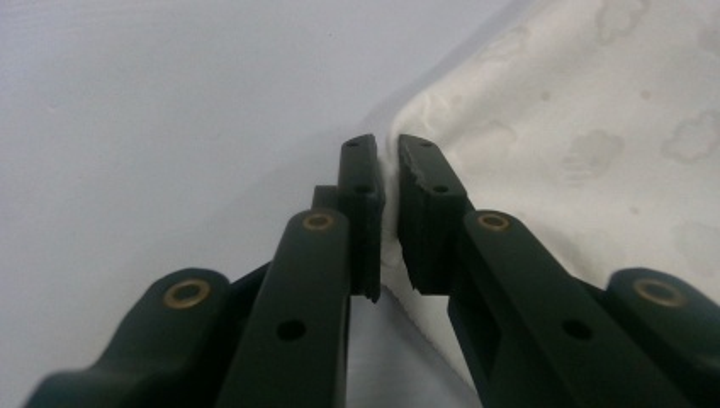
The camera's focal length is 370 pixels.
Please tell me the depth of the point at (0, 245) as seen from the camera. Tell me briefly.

Roughly 9.4 centimeters from the viewpoint.

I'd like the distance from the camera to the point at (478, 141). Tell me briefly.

About 11.0 centimeters from the camera.

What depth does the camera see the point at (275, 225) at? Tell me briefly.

Maybe 10.5 centimeters.

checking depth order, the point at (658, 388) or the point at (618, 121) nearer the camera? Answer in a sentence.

The nearer one is the point at (658, 388).

